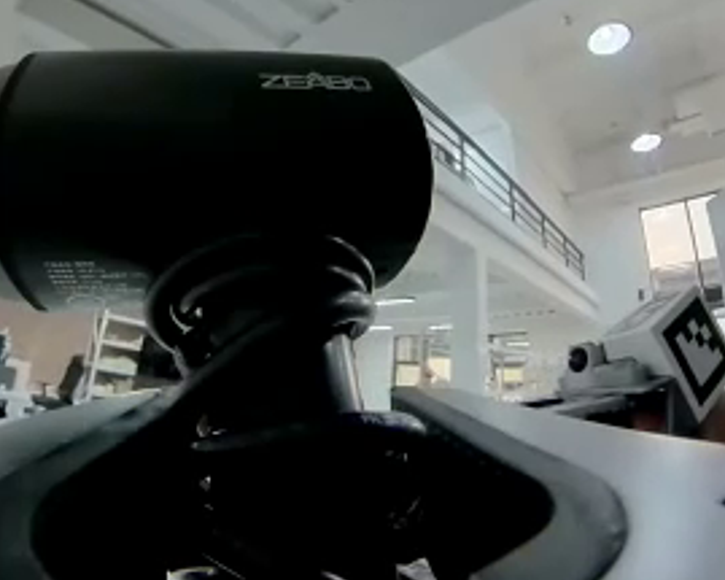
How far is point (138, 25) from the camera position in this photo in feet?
4.58

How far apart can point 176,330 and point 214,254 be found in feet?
0.08

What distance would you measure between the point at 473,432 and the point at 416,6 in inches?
62.47

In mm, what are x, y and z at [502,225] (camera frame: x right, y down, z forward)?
(1274, -550, 3655)

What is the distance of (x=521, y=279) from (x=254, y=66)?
4386 millimetres

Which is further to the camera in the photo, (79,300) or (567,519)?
(79,300)

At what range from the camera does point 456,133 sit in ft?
12.08

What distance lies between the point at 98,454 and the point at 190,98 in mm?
86

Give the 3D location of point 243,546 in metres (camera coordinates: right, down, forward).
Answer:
(-0.026, 0.063, 0.092)

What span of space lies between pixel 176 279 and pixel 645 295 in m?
6.68

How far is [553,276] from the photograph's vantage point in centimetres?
479.9

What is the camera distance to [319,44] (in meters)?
1.48

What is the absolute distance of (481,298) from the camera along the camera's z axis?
3279 millimetres

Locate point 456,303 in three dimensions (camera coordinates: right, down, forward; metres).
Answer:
(0.755, 0.116, 3.350)

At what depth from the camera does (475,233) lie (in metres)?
3.34

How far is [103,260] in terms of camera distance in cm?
9.4

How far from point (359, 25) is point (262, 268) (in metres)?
1.63

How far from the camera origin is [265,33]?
1.50 meters

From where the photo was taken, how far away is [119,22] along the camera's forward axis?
136.0 cm
